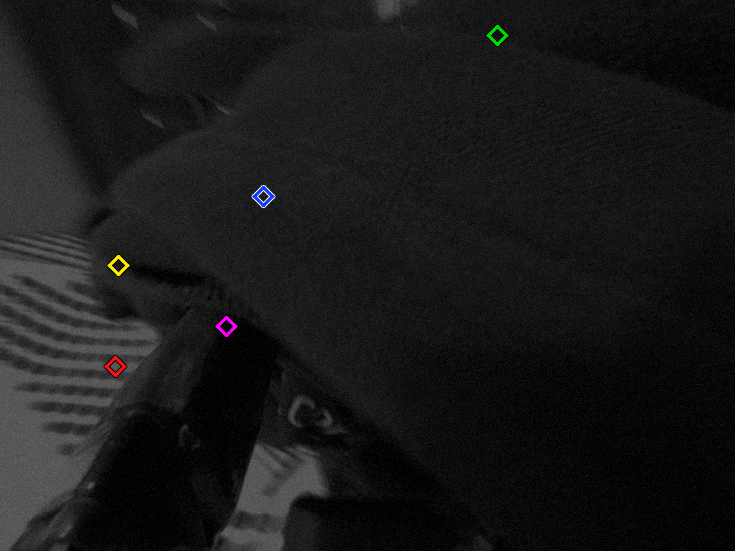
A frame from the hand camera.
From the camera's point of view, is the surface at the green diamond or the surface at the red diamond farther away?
The surface at the red diamond
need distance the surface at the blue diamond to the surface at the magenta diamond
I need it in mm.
21 mm
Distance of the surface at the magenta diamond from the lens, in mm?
71 mm
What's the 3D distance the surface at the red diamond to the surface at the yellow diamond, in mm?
86 mm
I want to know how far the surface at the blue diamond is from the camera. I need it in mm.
64 mm
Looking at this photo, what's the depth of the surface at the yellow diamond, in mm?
79 mm
